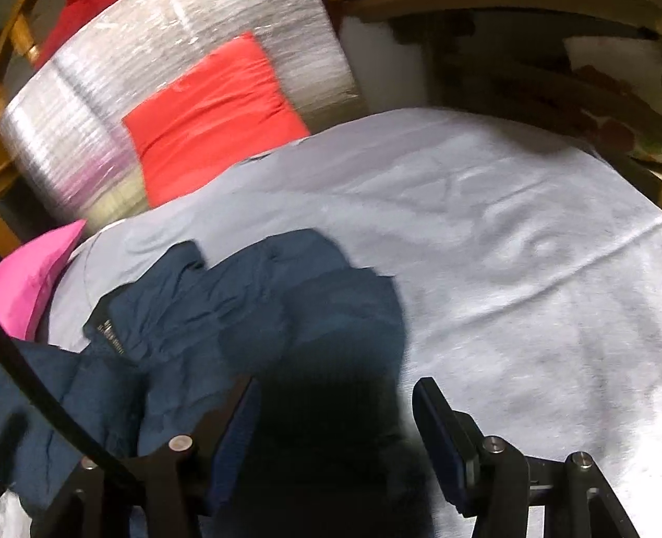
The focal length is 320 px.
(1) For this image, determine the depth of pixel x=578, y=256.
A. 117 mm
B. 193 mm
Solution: B
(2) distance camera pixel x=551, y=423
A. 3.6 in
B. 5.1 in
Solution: B
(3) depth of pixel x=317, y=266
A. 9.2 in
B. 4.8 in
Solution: A
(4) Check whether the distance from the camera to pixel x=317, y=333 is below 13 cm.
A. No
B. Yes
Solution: A
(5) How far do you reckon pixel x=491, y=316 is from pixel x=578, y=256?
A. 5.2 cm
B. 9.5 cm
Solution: B
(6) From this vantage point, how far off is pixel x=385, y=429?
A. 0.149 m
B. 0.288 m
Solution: A
